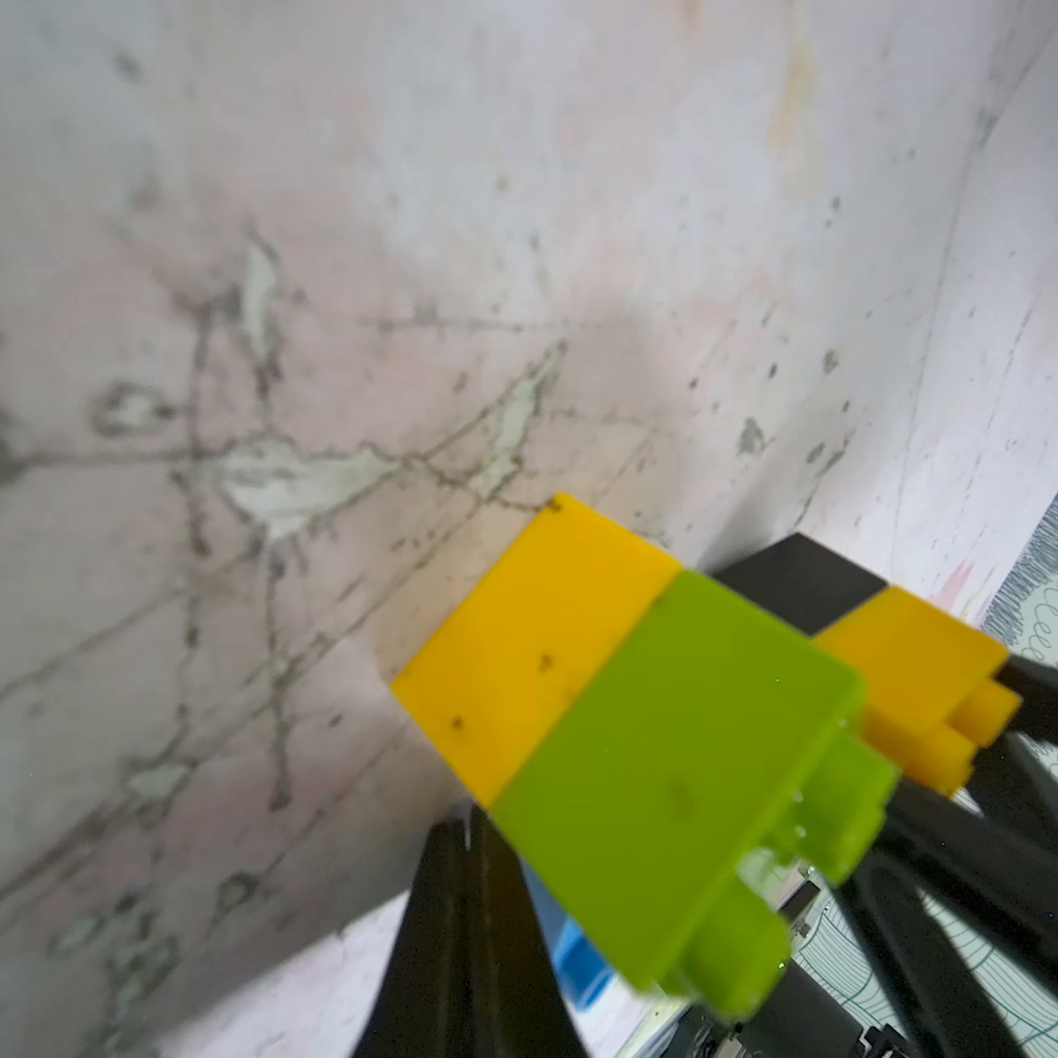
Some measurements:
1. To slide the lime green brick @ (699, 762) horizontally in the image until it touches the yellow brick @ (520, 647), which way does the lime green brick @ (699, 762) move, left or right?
left
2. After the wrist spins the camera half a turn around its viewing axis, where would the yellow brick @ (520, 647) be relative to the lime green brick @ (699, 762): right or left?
right
